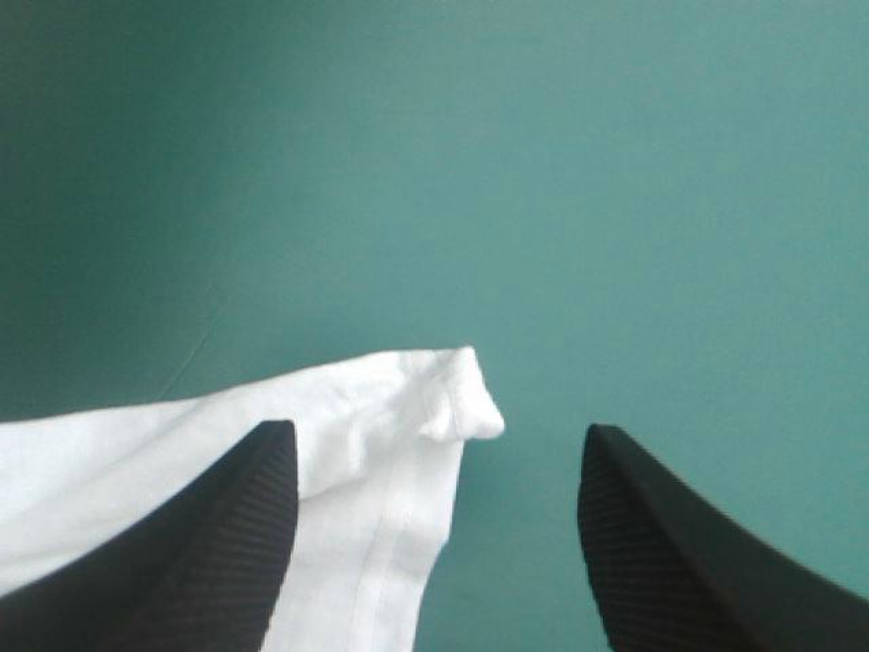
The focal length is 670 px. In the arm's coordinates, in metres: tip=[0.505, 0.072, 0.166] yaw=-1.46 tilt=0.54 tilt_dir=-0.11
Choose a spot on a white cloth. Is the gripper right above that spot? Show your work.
White cloth: at (384, 421)
Where the gripper would land: (402, 444)
Offset right in the image ~ -0.005 m
Offset up in the image ~ 0.007 m
Image right, in the arm's axes = (cos(yaw), sin(yaw)) = (cos(-1.46), sin(-1.46)) = (0.111, -0.994)
Image up, in the arm's axes = (-sin(yaw), cos(yaw)) = (0.994, 0.111)
Move = offset right * image right + offset up * image up = -0.005 * (0.111, -0.994) + 0.007 * (0.994, 0.111) = (0.006, 0.006) m
Goal = tip + move = (0.505, 0.072) + (0.006, 0.006) = (0.511, 0.078) m
Distance to move = sqrt(0.006**2 + 0.006**2) = 0.008 m
Lined up (within 0.02 m)? 0.008 < 0.02, so yes
